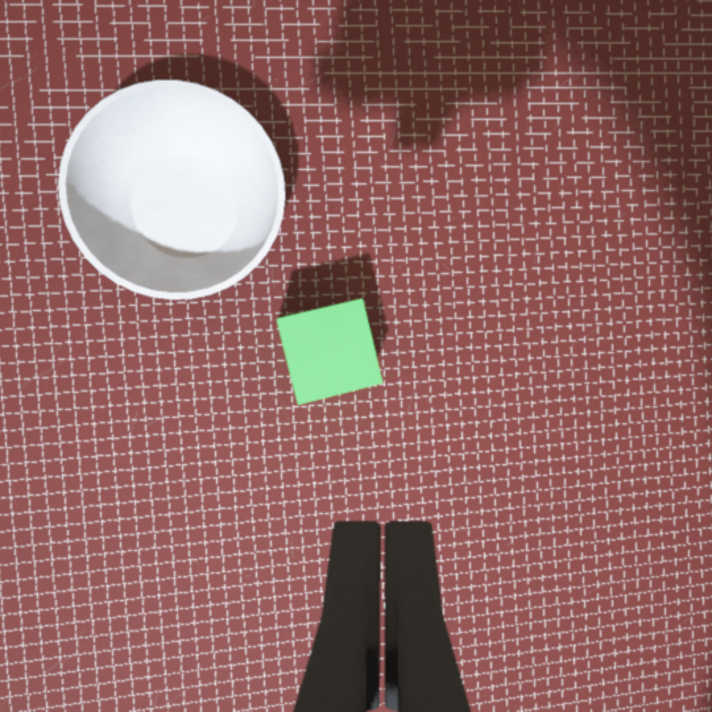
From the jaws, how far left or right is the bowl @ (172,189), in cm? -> 11.3 centimetres left.
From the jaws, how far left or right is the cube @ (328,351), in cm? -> 2.7 centimetres left.
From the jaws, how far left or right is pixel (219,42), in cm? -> 8.9 centimetres left.
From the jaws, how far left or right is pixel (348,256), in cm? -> 2.0 centimetres left.
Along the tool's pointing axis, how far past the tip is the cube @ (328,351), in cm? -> 18.6 centimetres.
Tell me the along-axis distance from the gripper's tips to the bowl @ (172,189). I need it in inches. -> 9.3 inches.
